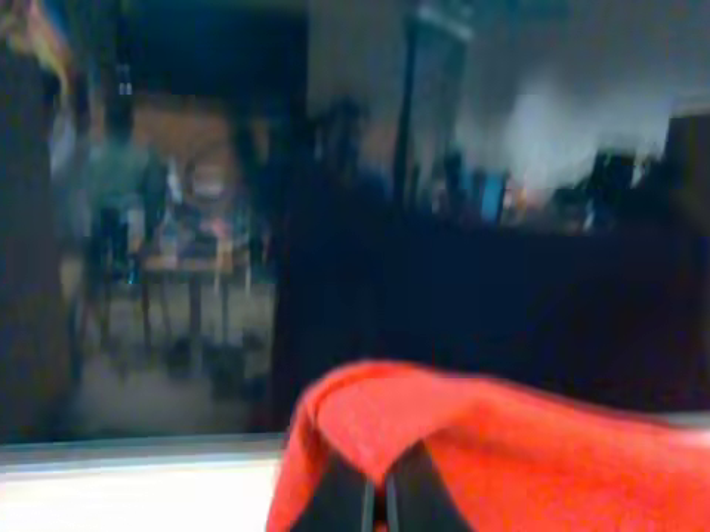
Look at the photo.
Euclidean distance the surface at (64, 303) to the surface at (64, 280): 0.020 metres
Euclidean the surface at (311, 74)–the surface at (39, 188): 0.227 metres
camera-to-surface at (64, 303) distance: 0.408 metres
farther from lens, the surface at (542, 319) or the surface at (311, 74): The surface at (542, 319)
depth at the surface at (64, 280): 0.403 metres
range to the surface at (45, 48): 0.359 metres
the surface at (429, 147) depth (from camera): 0.410 metres
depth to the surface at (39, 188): 0.382 metres
